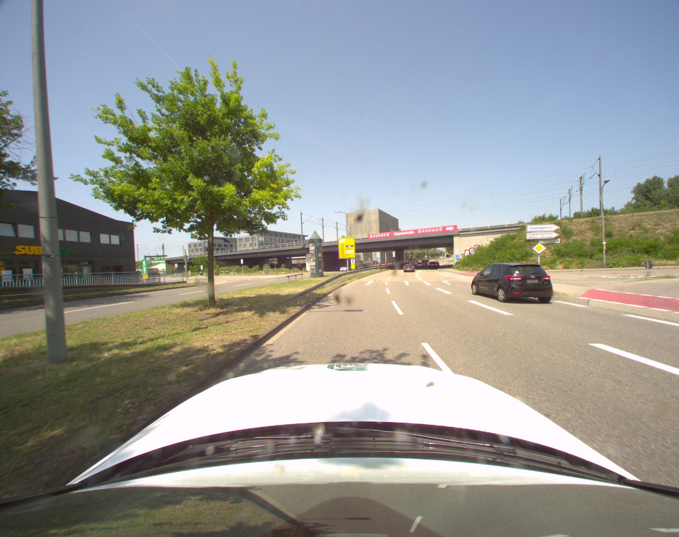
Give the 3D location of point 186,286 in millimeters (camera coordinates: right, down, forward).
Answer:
(-12625, 1574, 20275)

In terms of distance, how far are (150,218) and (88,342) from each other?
495cm

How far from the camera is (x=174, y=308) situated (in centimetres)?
886

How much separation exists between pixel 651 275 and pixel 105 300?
3555 centimetres

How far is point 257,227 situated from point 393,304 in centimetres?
639

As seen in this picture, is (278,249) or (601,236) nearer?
(601,236)

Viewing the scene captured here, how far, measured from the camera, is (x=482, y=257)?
37170 mm

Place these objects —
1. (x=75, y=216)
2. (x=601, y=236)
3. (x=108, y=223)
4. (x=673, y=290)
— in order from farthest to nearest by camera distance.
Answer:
(x=601, y=236)
(x=108, y=223)
(x=75, y=216)
(x=673, y=290)

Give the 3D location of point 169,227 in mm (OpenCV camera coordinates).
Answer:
(-5803, -1286, 8455)

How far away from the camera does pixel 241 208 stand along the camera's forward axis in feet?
22.0

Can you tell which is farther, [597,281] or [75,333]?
[597,281]

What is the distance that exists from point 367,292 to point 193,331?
1017cm

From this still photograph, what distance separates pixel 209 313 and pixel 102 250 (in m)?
28.2

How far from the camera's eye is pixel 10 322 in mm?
7486

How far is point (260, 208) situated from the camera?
25.8 feet

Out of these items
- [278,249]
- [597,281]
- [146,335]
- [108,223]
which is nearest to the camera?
[146,335]

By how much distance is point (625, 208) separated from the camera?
4153cm

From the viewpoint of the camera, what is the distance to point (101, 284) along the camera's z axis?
17507 mm

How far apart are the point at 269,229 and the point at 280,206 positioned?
2976 mm

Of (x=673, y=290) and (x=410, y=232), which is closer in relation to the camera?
(x=673, y=290)

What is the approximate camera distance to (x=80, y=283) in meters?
16.2

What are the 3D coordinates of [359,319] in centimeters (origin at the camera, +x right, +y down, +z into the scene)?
(44, 148, 725)

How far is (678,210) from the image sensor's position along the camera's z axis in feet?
104
